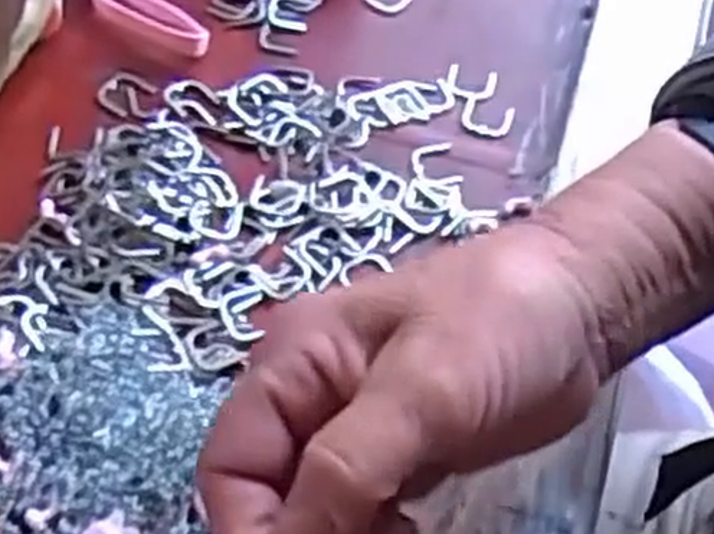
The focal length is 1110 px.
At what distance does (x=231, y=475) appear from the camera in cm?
25.6

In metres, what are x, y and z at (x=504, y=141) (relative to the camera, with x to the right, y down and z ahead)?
(0.058, -0.049, 0.427)

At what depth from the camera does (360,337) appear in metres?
0.26

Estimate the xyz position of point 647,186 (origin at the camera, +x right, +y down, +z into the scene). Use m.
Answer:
(0.075, -0.021, 0.283)

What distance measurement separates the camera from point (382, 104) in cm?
43.3

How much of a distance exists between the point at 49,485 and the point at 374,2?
0.799 feet

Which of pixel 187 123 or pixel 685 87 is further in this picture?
pixel 187 123

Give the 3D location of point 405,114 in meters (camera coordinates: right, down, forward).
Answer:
(0.019, -0.060, 0.431)

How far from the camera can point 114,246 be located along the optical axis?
0.38 metres

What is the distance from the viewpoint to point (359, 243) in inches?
15.57

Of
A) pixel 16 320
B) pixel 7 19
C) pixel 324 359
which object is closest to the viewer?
pixel 324 359

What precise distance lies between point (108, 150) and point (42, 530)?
14.2 cm

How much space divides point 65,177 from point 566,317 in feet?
0.70

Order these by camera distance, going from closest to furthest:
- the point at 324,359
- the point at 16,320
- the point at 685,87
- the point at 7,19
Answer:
the point at 324,359
the point at 685,87
the point at 16,320
the point at 7,19

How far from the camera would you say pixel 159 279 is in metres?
0.38

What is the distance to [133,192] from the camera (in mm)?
390

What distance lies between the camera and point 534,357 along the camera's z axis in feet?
0.83

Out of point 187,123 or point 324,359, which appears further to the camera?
point 187,123

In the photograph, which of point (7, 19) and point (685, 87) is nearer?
point (685, 87)

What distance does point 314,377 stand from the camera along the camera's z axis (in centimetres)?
25.6

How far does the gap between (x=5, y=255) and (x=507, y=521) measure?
190mm

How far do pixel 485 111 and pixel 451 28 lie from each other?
0.155 feet

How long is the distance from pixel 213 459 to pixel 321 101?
0.21 m
